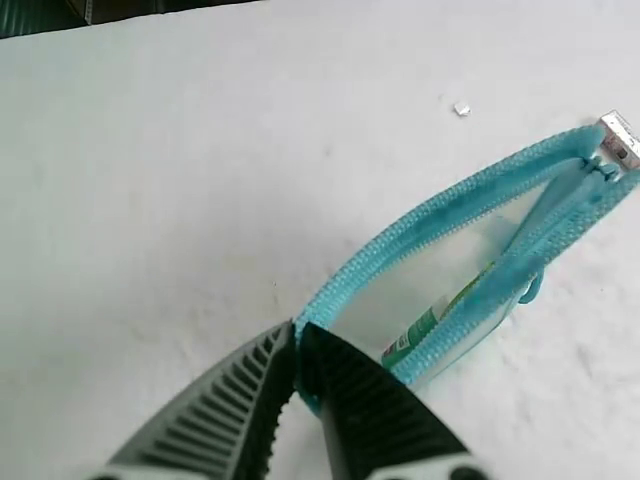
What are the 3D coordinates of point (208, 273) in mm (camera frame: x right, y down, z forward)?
(-80, 23, 325)

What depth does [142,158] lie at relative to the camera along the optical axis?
35.7cm

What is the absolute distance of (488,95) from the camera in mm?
360

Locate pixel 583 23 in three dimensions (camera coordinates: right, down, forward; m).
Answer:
(0.220, -0.181, 0.375)

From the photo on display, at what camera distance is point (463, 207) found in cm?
15.7

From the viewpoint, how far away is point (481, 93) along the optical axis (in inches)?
14.19

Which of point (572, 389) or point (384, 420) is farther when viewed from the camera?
point (572, 389)

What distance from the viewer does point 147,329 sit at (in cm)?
31.5

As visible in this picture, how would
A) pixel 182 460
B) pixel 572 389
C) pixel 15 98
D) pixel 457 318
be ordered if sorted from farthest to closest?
pixel 15 98
pixel 572 389
pixel 457 318
pixel 182 460

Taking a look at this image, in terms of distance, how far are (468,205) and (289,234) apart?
0.19m

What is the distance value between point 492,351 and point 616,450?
8.8 cm

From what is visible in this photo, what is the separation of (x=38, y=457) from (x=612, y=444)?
35.7 cm

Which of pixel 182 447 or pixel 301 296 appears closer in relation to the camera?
pixel 182 447

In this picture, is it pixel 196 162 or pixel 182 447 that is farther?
pixel 196 162

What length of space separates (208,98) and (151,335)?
0.19 metres

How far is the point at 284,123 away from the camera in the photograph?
0.36 m

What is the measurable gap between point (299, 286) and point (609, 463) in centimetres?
21.6

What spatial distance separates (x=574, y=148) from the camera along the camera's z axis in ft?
0.52

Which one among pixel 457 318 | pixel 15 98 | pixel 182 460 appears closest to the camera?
pixel 182 460

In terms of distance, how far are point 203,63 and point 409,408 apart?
1.182 ft

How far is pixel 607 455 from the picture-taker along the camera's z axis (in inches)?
10.43

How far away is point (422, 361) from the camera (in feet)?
0.48

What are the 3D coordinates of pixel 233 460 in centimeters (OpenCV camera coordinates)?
(-1.5, 3.9, 8.0)
